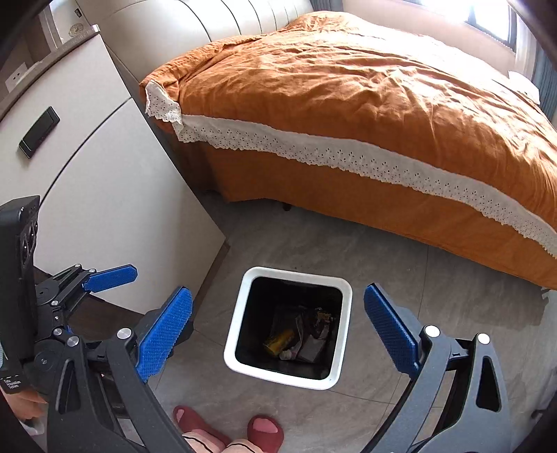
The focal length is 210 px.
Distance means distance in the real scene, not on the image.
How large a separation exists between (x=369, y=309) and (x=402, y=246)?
2.288 ft

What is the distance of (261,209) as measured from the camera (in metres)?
0.84

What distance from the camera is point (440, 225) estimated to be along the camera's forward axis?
1.403 ft

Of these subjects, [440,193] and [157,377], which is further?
[157,377]

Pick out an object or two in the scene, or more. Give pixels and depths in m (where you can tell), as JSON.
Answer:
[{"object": "square white trash bin", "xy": [345, 335], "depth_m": 0.316}, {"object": "orange juice cup", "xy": [279, 340], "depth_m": 0.530}, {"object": "white cabinet", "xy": [87, 174]}, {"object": "orange cover", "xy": [366, 87], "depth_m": 0.323}, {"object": "pink-and-white pouch", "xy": [312, 348], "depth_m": 0.517}]

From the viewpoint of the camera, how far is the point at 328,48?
470mm

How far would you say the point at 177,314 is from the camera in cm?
9.0

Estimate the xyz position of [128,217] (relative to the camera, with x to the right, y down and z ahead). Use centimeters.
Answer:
(-28.4, -2.2, 33.5)

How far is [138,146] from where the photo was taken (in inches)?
12.15

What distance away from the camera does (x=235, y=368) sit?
311 mm

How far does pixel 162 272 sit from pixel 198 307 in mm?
265

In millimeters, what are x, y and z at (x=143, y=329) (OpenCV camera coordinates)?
(-55, 41, 68)

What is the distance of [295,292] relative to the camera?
1.569 feet

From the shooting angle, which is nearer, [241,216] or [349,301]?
[349,301]

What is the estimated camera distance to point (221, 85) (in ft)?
1.32

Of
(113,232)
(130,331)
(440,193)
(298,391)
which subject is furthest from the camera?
(298,391)

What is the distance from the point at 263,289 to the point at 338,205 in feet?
0.98

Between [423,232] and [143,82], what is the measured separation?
0.83 meters
